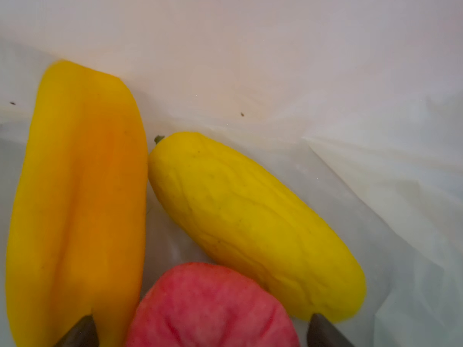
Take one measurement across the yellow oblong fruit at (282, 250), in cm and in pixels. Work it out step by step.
Physical span ~ 11.8 cm
Opposite edges: (156, 145), (356, 312)
Apparent span = sqrt((356 - 156)**2 + (312 - 145)**2) = 261 px
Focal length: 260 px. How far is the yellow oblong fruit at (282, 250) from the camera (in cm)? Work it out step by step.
Depth = focal length * physical span / apparent span = 260 * 11.8 / 261 = 11.8 cm
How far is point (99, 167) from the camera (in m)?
0.105
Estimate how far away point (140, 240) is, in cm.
10.6
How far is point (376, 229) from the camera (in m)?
0.163
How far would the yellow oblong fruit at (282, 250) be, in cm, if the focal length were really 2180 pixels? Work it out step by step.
Depth = focal length * physical span / apparent span = 2180 * 11.8 / 261 = 98.6 cm
